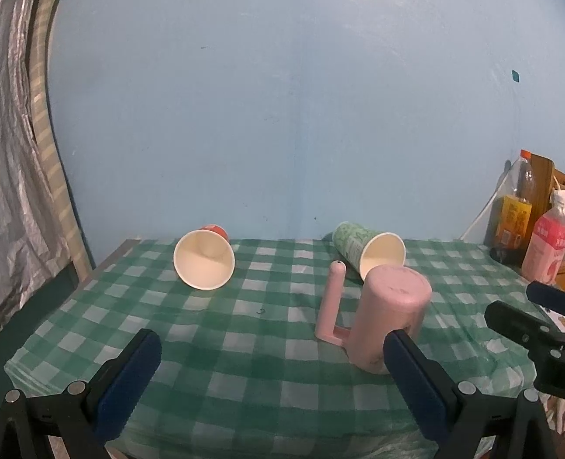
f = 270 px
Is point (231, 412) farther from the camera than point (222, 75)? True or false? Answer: False.
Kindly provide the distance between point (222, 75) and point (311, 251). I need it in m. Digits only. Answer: 0.372
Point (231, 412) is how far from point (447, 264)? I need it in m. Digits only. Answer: 0.477
